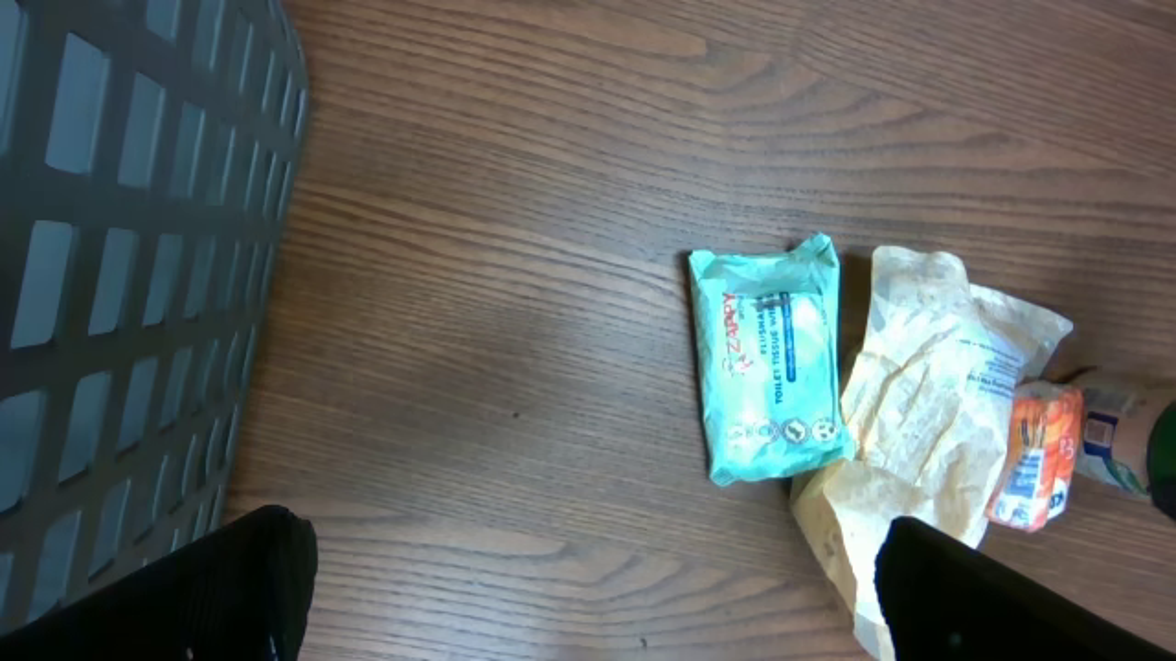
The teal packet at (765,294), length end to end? 11.9 cm, roughly.
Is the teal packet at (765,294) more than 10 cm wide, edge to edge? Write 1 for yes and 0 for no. 0
